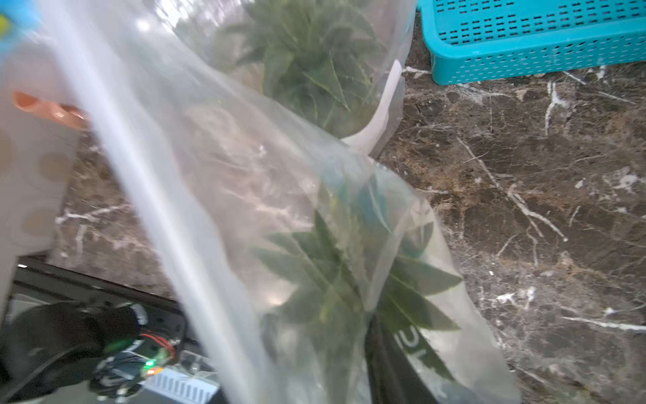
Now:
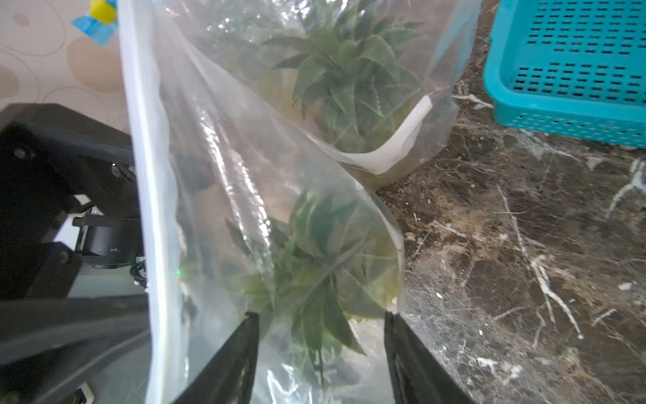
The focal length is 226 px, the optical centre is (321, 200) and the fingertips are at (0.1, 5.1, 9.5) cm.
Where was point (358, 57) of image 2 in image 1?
[329, 28]
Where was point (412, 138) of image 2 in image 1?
[388, 109]
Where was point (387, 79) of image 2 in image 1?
[365, 44]
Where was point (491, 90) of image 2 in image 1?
[435, 49]
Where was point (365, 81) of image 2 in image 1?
[340, 54]
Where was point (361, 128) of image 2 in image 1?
[349, 106]
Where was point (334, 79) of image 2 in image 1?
[301, 64]
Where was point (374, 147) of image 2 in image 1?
[364, 124]
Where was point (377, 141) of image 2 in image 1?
[366, 117]
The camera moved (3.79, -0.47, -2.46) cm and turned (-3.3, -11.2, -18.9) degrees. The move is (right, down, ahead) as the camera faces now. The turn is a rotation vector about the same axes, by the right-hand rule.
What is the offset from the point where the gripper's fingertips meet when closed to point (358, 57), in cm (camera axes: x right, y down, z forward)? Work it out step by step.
Match in image 1: (329, 28)
Lens distortion: small
Corrected for the turn = (329, 28) rotated by (3.3, 11.2, 18.9) degrees = (439, 18)
Parallax in x = 439 - 358 = 81 px
Pixels from centre = 439 - 321 = 118 px
Depth = (focal length · move right - pixels from centre · move ahead) / parallax = (226 · 3.79 - 118 · (-2.46)) / 81 = (856.54 - (-290.28)) / 81 = 1146.82 / 81 = 14.2 cm
Right of the camera ≈ 2.3 cm
Down from the camera ≈ -8.4 cm
Offset = (right, down, depth) - fingertips = (2.3, -8.4, 14.2) - (0.1, 5.1, 9.5) = (2.2, -13.5, 4.7) cm
Is that point where the fingertips would close? no
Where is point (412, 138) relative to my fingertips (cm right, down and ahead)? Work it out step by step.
Match in image 1: (388, 109)
Lens distortion: small
Corrected for the turn = (388, 109) rotated by (3.3, 11.2, 18.9) degrees = (474, 122)
Parallax in x = 474 - 412 = 62 px
Pixels from centre = 474 - 321 = 153 px
Depth = (focal length · move right - pixels from centre · move ahead) / parallax = (226 · 3.79 - 153 · (-2.46)) / 62 = (856.54 - (-376.38)) / 62 = 1232.92 / 62 = 19.9 cm
Right of the camera ≈ 8.0 cm
Down from the camera ≈ -5.1 cm
Offset = (right, down, depth) - fingertips = (8.0, -5.1, 19.9) - (0.1, 5.1, 9.5) = (7.9, -10.2, 10.4) cm
Is that point where the fingertips would close? no
